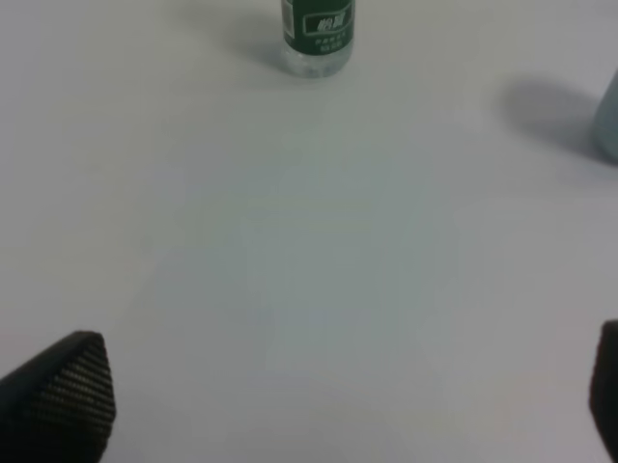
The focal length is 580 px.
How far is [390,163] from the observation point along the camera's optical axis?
0.444m

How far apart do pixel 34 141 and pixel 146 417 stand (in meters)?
0.248

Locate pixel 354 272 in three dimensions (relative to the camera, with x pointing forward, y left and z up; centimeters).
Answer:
(38.5, -2.7, -2.5)

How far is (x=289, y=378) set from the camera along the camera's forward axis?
33.8cm

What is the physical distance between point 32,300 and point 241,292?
0.129m

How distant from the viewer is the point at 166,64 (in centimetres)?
51.3

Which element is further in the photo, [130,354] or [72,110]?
[72,110]

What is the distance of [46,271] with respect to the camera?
14.97 inches

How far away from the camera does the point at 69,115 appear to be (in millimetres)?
472

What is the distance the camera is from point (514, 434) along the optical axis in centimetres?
32.0

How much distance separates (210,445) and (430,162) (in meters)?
0.256

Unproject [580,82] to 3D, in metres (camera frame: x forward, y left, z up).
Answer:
(0.498, -0.224, 0.129)

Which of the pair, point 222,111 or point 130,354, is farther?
point 222,111

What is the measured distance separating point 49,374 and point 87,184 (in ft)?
1.155

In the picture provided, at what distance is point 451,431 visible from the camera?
1.056 feet

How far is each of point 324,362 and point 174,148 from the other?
21.1cm

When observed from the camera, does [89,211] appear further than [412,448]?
Yes

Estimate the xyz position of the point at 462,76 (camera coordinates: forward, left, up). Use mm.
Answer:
(504, -126, 136)

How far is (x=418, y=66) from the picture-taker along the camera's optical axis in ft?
1.678

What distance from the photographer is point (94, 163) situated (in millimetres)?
440

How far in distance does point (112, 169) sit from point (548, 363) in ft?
1.070
